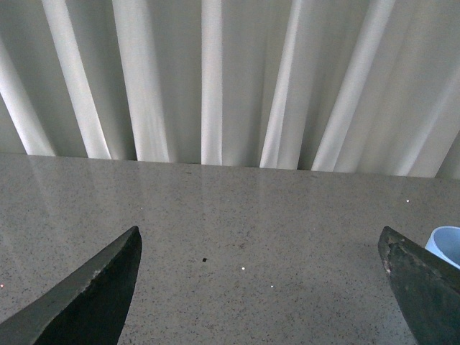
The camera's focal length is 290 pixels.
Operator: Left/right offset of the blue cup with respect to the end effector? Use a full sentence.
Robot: Lining my fingers up with the blue cup takes a sideways move of 27.1 centimeters right.
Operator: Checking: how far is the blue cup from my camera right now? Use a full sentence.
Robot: The image puts the blue cup at a depth of 36.3 centimeters.
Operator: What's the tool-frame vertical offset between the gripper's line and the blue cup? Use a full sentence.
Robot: In tool coordinates, the vertical delta from the gripper's pointing axis to the blue cup is 19.1 centimeters down.
